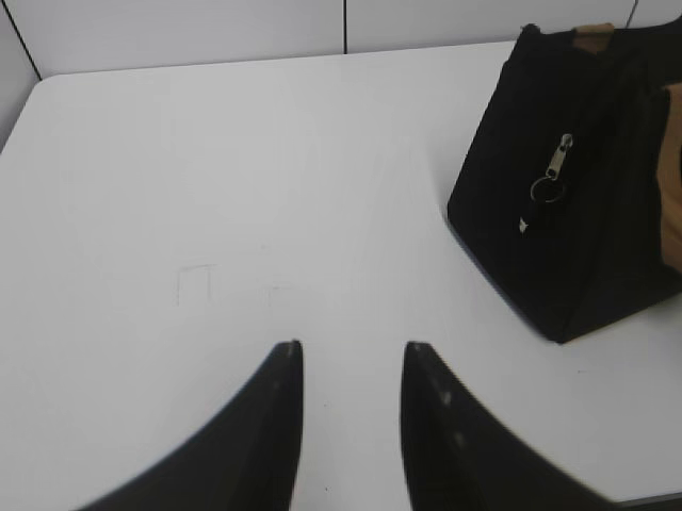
Sideways, where's the zipper at column 556, row 169 compared to the fingertips?
right: 0.125 metres
Report the distance the bag at column 574, row 201 lies ahead of the fingertips along the gripper's heading.
0.197 metres
What lateral correction lines the TCP up with the bag at column 574, row 201?
right: 0.134 metres
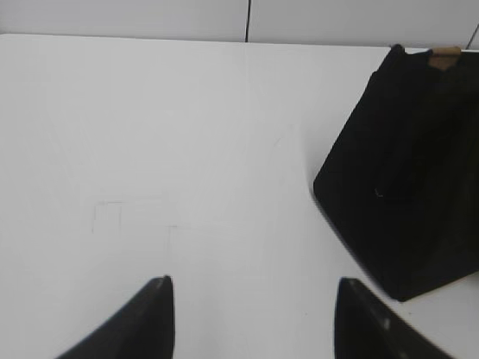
Sideways, where's the bag at column 419, row 173 compared to the fingertips?
right: 0.121 metres
Report the distance the bag at column 419, row 173 lies ahead of the fingertips along the gripper's heading.
0.191 metres
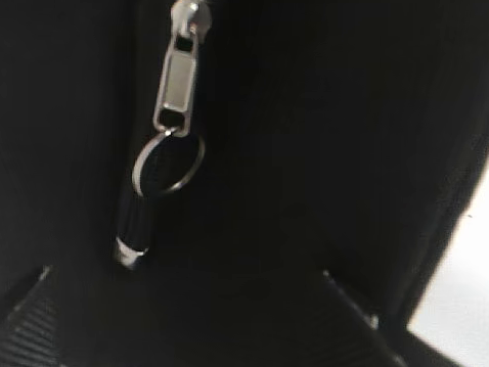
Report the distance the zipper at column 180, row 80 lies ahead of the fingertips along the gripper's heading.
0.016 metres
